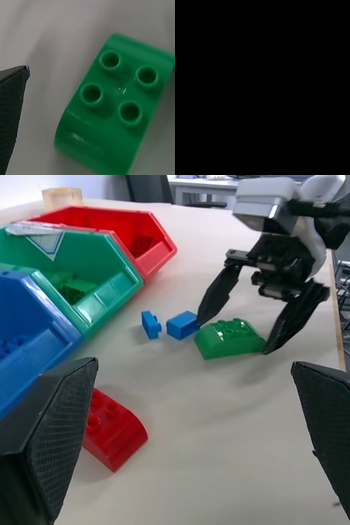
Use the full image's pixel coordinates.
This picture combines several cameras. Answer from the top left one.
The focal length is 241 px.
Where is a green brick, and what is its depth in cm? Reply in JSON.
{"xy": [116, 139], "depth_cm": 8.5}
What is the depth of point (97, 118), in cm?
8.9
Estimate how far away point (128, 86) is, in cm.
9.4
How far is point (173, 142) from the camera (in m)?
0.09
